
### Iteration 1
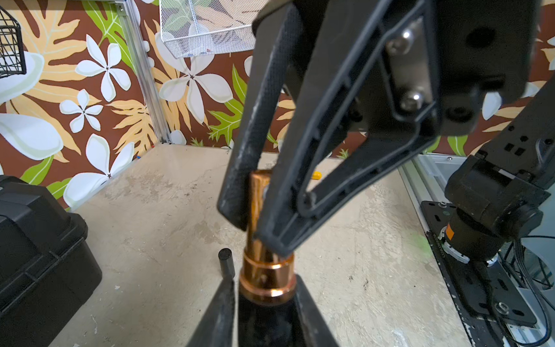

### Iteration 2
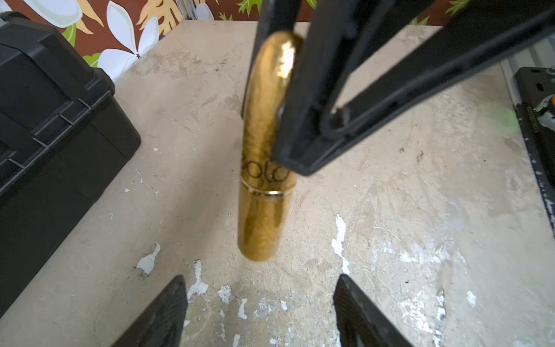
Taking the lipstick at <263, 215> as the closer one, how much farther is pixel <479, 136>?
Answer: 22.0 cm
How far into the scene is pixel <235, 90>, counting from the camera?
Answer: 39.7 cm
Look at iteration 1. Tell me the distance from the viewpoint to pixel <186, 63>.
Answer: 61.7 cm
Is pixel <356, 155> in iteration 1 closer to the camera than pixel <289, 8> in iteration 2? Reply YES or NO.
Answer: NO
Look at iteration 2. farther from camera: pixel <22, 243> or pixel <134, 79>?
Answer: pixel <134, 79>
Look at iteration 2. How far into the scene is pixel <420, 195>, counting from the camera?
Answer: 26.0 cm
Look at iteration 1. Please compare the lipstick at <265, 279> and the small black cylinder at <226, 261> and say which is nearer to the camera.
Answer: the lipstick
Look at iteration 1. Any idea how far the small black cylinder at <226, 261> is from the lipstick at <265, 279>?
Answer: 27.5 cm
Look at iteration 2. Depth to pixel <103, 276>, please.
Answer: 23.9 cm
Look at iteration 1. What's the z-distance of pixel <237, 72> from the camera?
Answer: 59.8 cm
